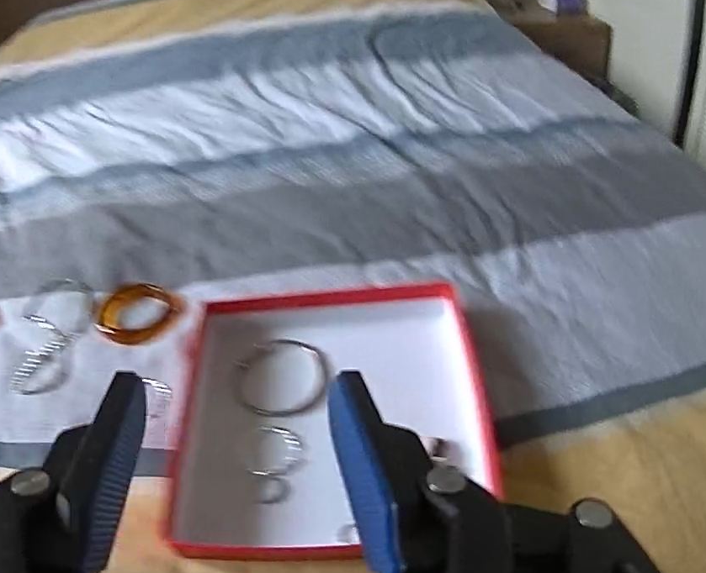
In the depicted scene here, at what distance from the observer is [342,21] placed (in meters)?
1.157

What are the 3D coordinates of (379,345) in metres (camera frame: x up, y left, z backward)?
(-0.048, -0.022, -0.422)

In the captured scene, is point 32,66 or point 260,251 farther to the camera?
point 32,66

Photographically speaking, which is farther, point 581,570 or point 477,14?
point 477,14

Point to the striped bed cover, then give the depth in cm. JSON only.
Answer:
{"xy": [288, 155], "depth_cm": 66.5}

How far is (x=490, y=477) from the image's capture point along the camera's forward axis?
30.7 centimetres

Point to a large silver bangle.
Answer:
[281,375]

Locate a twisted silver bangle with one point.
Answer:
(275, 449)

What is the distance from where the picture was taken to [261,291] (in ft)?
1.544

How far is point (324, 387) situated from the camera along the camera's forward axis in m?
0.394

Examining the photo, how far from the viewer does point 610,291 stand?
0.451m

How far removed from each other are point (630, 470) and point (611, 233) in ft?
0.898

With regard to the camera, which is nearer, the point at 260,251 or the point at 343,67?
the point at 260,251

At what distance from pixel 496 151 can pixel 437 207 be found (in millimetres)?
161

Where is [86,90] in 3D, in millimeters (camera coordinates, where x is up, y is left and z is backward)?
(425, 561, -946)

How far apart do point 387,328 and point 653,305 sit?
0.859ft

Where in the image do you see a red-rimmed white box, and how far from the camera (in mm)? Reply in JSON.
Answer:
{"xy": [421, 363], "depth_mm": 407}

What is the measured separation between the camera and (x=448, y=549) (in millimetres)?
70

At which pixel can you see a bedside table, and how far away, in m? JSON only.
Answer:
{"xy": [565, 28], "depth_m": 1.518}

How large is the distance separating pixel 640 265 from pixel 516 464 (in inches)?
10.42

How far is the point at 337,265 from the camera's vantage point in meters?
0.493

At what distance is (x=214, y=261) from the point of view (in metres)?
0.507

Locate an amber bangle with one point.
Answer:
[138, 314]
